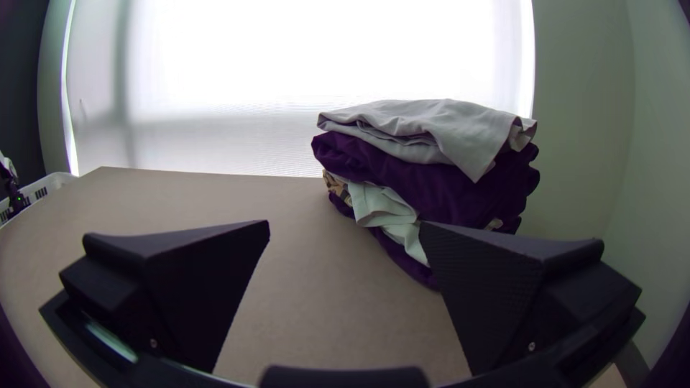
Measured from the camera, point 284,245 is 321 mm away.
The z-distance from the camera to point 394,341 is 178 mm.
Along the camera's viewing axis, point 341,98 is 615 mm out.
